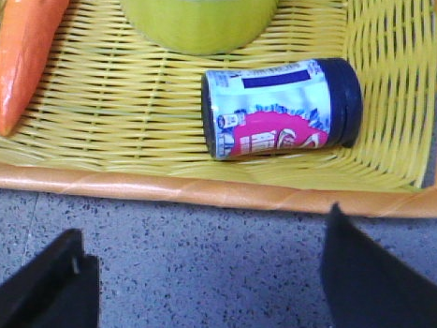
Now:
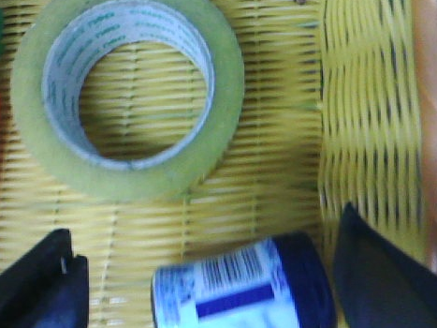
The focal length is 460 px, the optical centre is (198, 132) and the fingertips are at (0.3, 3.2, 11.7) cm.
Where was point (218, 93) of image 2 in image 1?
out of view
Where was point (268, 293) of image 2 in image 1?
[305, 77]
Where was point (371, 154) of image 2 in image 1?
[390, 12]
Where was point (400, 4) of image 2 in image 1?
out of view
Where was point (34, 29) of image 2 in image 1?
out of view
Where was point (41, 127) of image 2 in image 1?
out of view
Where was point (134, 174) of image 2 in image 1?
out of view
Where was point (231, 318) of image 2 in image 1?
[272, 88]
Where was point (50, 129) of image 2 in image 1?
out of view
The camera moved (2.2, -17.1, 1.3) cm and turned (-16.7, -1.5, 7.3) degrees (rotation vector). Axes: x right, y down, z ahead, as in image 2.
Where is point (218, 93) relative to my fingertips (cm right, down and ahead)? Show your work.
In image 1: out of view, so can't triangulate
Depth by eye ≈ 21.7 cm
Right of the camera = (x − centre x) × depth ÷ focal length = (218 − 198) × 21.7 ÷ 460 = 0.9 cm
Down from the camera = (y − centre y) × depth ÷ focal length = (93 − 132) × 21.7 ÷ 460 = -1.8 cm
From the fingertips = (right, down, depth) − fingertips = (0.9, -1.8, 21.7) − (0.3, 3.2, 11.7) = (0.6, -5.0, 10.0) cm
Is that point where the fingertips would close? no
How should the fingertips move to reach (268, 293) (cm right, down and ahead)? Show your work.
In image 1: (305, 77)
Lens distortion: small
Corrected for the turn = (305, 77) rotated by (16.7, 1.5, -7.3) degrees = (310, -85)
Disparity in y = -85 − 293 = -378 px
Pixels from centre = -85 − 132 = -217 px
Depth = (focal length × move down − pixels from centre × move ahead) ÷ disparity = (460 × (-17.1) − (-217) × 1.3) ÷ (-378) = (-7866 − (-282.1)) ÷ (-378) = -7583.9 ÷ (-378) = 20.1 cm
Right of the camera = (x − centre x) × depth ÷ focal length = (268 − 198) × 20.1 ÷ 460 = 3.1 cm
Down from the camera = (y − centre y) × depth ÷ focal length = (293 − 132) × 20.1 ÷ 460 = 7.0 cm
From the fingertips = (right, down, depth) − fingertips = (3.1, 7.0, 20.1) − (0.3, 3.2, 11.7) = (2.8, 3.8, 8.4) cm
Is that point where the fingertips would close? no
